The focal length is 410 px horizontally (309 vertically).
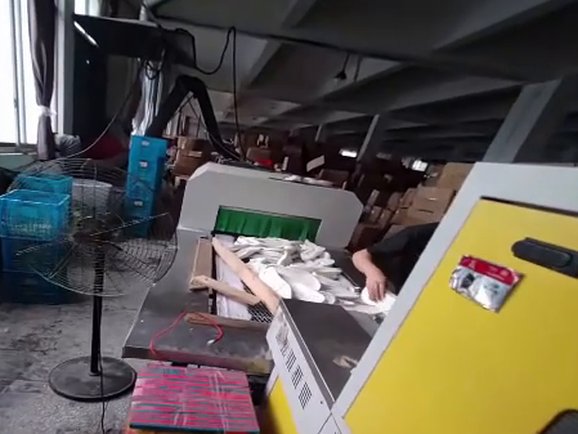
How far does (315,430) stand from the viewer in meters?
0.739

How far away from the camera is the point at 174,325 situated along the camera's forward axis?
1.277 m

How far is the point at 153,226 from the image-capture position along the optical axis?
16.627ft

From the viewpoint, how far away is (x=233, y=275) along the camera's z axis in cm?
208.1

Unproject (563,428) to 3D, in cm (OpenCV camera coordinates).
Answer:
(23.7, 23.7, 34.2)

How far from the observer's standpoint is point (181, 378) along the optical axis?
0.998 metres

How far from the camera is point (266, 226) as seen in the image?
323.4 cm

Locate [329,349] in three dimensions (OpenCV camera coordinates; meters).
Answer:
(0.107, 0.425, 0.967)

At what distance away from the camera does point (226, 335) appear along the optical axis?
1.297 m

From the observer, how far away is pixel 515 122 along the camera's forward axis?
6988 millimetres

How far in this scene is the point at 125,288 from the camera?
3039mm

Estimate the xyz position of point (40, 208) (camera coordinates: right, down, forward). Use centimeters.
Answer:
(-163.0, -10.9, 256.9)
